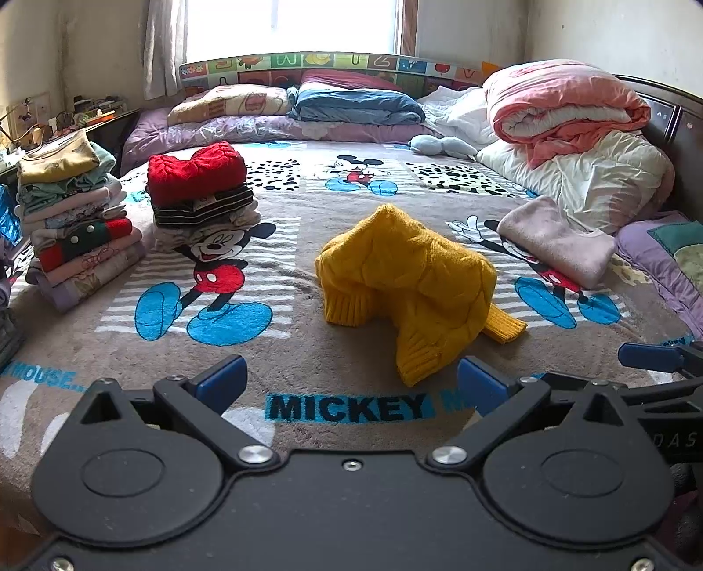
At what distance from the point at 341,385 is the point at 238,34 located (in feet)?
6.32

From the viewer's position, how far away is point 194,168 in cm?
51.9

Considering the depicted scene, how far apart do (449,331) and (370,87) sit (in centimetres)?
151.3

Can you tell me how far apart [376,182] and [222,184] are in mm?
429

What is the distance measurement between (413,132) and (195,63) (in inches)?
48.82

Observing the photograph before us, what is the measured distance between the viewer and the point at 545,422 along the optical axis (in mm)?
80

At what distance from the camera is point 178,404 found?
7.5 centimetres

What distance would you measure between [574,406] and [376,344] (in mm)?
321

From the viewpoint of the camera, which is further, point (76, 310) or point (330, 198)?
point (330, 198)

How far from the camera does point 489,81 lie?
1.09 meters

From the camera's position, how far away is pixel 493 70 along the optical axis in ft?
5.03

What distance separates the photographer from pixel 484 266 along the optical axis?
0.35m

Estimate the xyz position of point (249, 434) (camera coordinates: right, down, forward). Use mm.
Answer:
(-101, 148, 285)

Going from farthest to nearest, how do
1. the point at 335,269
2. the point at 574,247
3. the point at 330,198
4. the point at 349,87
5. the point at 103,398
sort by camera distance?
1. the point at 349,87
2. the point at 330,198
3. the point at 574,247
4. the point at 335,269
5. the point at 103,398

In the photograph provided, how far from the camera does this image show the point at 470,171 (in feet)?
3.33

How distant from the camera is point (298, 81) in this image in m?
1.50

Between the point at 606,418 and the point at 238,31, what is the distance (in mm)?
2067

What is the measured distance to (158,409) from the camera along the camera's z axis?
0.08 metres

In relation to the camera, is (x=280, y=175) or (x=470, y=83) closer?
(x=280, y=175)

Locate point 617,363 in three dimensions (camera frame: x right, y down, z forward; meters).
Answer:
(0.387, 0.118, 0.355)

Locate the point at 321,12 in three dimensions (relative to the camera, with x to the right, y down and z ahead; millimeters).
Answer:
(-181, -1518, 1369)

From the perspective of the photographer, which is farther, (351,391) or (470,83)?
(470,83)

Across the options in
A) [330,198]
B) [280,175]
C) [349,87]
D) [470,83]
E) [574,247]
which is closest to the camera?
[574,247]
